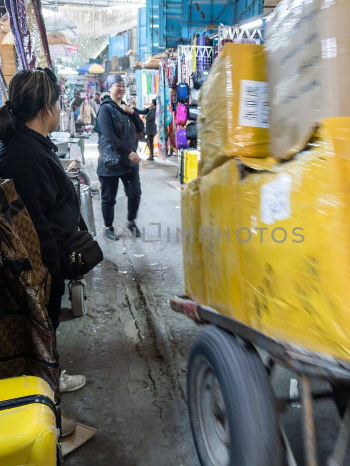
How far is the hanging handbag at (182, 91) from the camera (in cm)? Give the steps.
Opposite edges: (182, 82), (182, 103)
Physical span ~ 36.4 cm
Span in the image = 103 - 82 = 21 px
Focal length ~ 430 px
Depth = focal length * physical span / span in the image = 430 * 36.4 / 21 = 745.3 cm
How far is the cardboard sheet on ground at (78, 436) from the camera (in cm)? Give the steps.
Opposite edges: (63, 414), (63, 457)
Physical span ~ 21.1 cm
Span in the image = 457 - 414 = 43 px
Depth = focal length * physical span / span in the image = 430 * 21.1 / 43 = 211.0 cm
